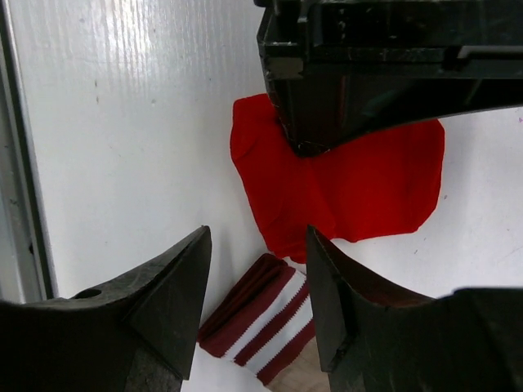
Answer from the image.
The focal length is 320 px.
With a tolerance of 30 millimetres, is the gripper pointed at the red sock seen at (351, 180)? Answer: no
if the hand moves 70 millimetres straight ahead, does it still fall short of the red sock seen at (351, 180) Answer: no
